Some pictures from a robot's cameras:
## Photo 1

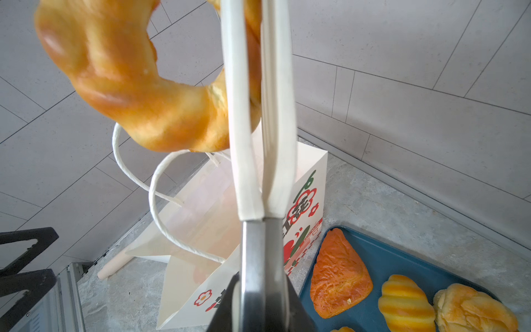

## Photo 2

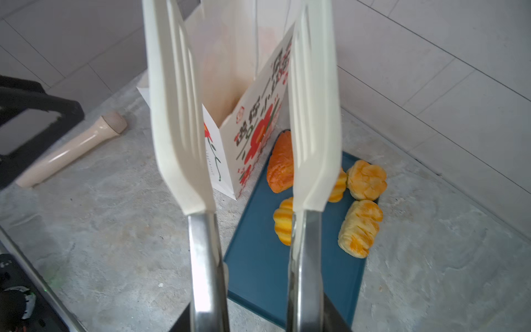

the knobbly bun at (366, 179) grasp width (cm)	8.3
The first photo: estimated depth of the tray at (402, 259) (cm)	34.0
